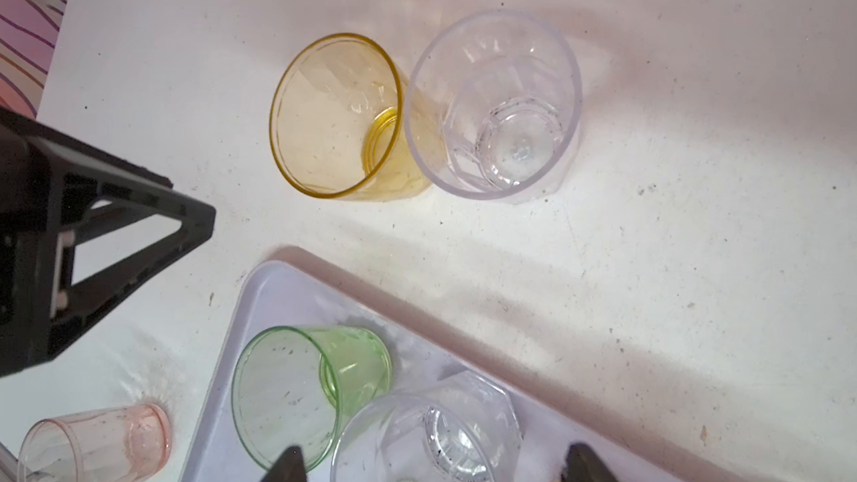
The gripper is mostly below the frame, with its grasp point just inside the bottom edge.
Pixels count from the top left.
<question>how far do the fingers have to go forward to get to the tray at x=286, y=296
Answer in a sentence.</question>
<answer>Along the gripper's pointing direction, the tray at x=286, y=296 lies ahead of the fingertips by 22.2 cm.</answer>
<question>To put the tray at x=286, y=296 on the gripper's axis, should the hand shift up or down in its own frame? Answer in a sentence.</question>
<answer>For pointing at the tray at x=286, y=296, the required vertical shift in the gripper frame is down.</answer>
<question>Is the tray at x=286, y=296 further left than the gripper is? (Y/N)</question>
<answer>Y.</answer>
